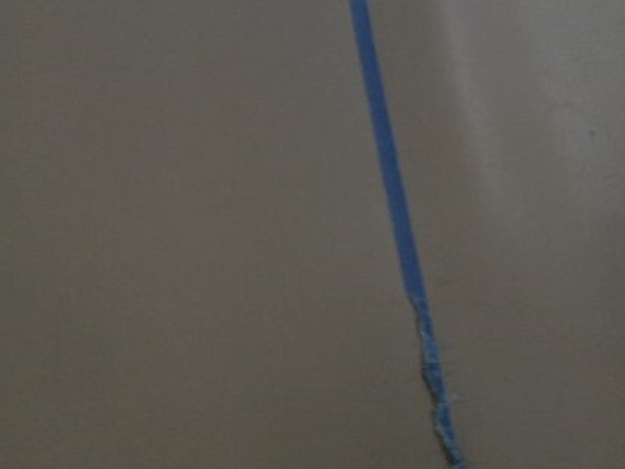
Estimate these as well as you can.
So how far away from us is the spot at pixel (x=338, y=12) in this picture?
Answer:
Roughly 403 mm from the viewpoint.
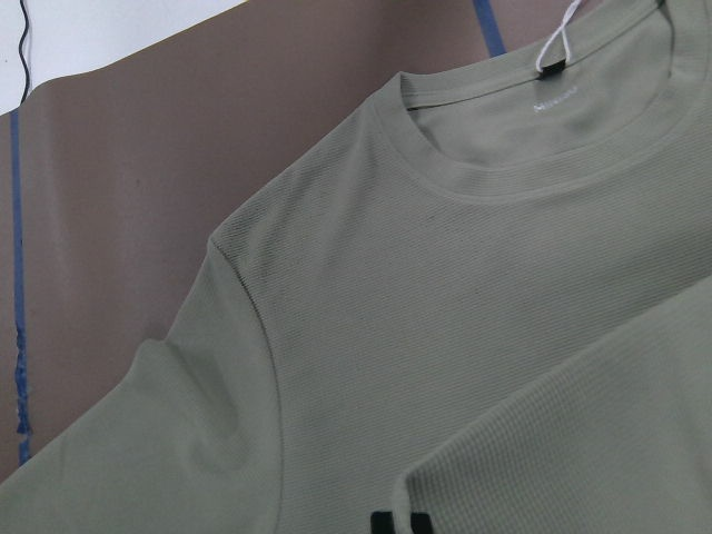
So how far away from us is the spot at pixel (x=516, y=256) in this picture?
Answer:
Roughly 298 mm from the viewpoint.
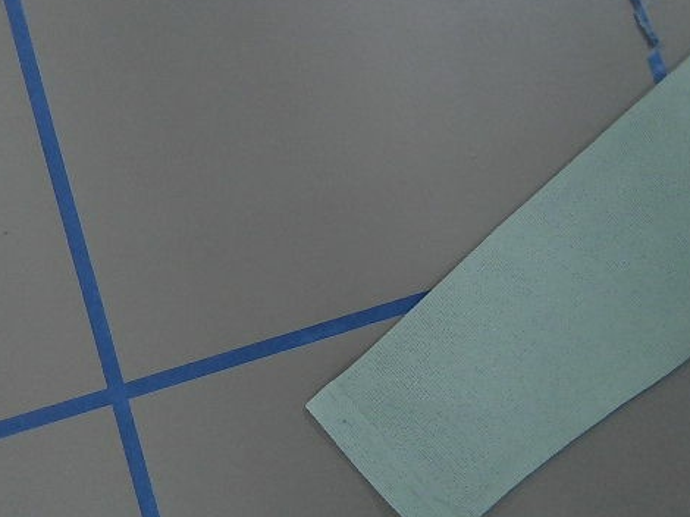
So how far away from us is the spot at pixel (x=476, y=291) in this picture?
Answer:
Roughly 444 mm from the viewpoint.
